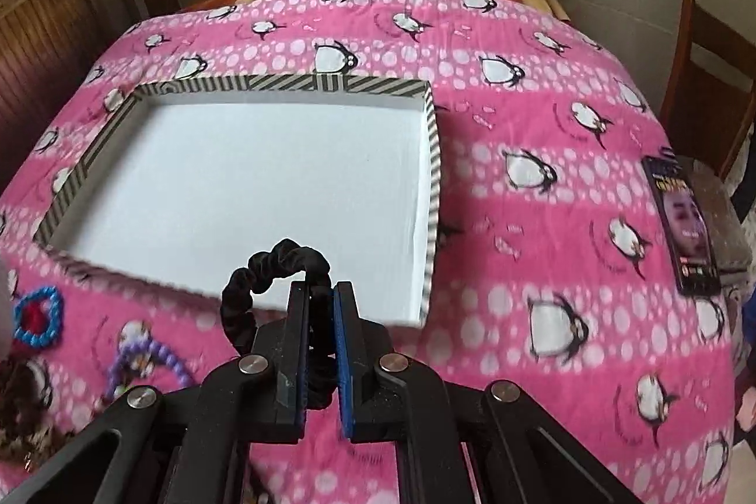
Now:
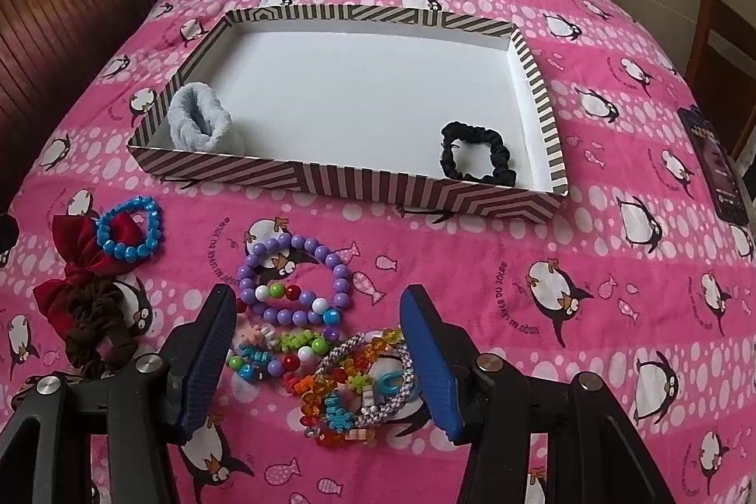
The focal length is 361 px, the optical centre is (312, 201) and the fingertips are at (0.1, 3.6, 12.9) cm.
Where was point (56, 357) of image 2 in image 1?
out of view
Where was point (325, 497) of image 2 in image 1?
out of view
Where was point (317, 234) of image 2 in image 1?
[174, 340]
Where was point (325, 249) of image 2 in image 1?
[174, 358]
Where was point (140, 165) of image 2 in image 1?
[48, 255]
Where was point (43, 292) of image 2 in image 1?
out of view
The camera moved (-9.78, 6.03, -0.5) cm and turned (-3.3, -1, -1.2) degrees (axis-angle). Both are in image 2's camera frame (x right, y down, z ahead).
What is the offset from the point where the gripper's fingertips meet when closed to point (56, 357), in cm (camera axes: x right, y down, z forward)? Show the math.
Match in image 1: out of view, so can't triangulate
Estimated depth ≈ 20.1 cm
Right of the camera ≈ -19.2 cm
Down from the camera ≈ 11.7 cm
Offset = (right, down, depth) − fingertips = (-19.2, 11.7, 20.1) − (0.1, 3.6, 12.9) = (-19.3, 8.1, 7.2) cm
Would the fingertips close on that exact spot? no
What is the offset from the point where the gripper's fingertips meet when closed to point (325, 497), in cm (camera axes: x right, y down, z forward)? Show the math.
Match in image 1: out of view, so can't triangulate
Estimated depth ≈ 14.3 cm
Right of the camera ≈ 0.7 cm
Down from the camera ≈ 15.7 cm
Offset = (right, down, depth) − fingertips = (0.7, 15.7, 14.3) − (0.1, 3.6, 12.9) = (0.6, 12.1, 1.4) cm
Would the fingertips close on that exact spot? no
